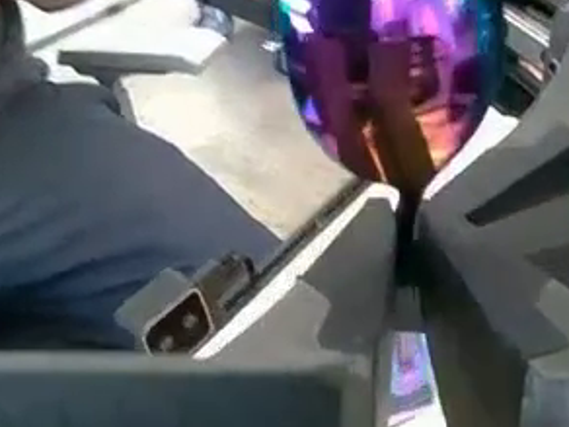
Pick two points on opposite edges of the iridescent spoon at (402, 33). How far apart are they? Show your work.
Actual span ≈ 3.3 cm
Endpoints: (286, 58), (499, 13)
Span in pixels = √((499 - 286)² + (58 - 13)²) = 218 px
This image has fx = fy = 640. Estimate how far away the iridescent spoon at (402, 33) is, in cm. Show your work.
Depth = focal length × actual span / span in pixels = 640 × 3.3 / 218 = 9.7 cm
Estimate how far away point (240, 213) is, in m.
0.657
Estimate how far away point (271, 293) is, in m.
0.376
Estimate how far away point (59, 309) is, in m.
0.604
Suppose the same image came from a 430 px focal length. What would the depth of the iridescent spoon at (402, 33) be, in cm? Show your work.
Depth = focal length × actual span / span in pixels = 430 × 3.3 / 218 = 6.5 cm
